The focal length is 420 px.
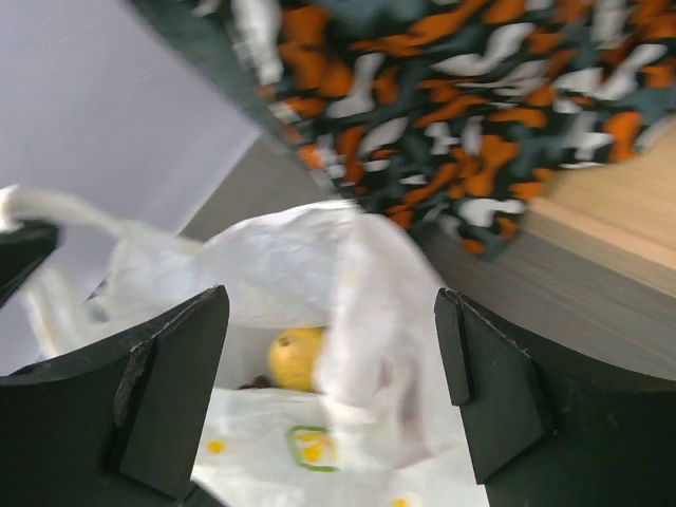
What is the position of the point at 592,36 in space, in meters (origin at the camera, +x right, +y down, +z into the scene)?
(0.206, -0.177, 0.334)

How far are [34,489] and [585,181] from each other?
1.600 ft

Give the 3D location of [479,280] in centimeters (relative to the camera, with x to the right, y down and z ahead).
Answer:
(14.8, 2.9, 44.0)

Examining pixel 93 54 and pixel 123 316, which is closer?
pixel 123 316

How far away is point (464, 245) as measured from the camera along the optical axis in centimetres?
45.6

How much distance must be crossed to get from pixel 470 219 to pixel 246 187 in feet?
1.226

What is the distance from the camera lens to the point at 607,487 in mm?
63

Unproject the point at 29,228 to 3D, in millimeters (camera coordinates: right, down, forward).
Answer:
(-179, -14, 236)

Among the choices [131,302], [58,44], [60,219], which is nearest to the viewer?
[60,219]

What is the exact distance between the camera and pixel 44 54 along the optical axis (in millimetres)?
516

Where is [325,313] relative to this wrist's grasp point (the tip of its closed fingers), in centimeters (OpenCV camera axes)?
(-1.1, 4.3, 27.1)

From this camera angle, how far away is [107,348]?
8.9 centimetres

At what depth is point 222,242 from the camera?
1.189 ft

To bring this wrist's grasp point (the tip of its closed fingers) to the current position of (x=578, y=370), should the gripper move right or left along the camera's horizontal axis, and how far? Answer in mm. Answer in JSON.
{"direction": "right", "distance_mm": 48}

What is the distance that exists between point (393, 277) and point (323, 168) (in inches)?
3.44

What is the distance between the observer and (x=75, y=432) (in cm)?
6.6

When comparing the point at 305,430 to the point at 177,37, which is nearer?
the point at 305,430

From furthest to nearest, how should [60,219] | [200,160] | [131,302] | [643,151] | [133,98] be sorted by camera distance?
[200,160]
[133,98]
[643,151]
[131,302]
[60,219]

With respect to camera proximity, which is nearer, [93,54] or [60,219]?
[60,219]

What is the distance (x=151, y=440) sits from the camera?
9.2 cm

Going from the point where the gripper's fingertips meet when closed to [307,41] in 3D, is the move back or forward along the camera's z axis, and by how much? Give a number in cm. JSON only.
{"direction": "forward", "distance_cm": 7.3}

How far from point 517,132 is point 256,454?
0.372 metres

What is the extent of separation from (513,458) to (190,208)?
731 millimetres

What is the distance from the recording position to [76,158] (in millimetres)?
595

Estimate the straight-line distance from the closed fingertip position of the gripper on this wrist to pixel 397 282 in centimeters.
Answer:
11.5

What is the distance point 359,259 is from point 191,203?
1.929 ft

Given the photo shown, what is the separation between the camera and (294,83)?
231 mm
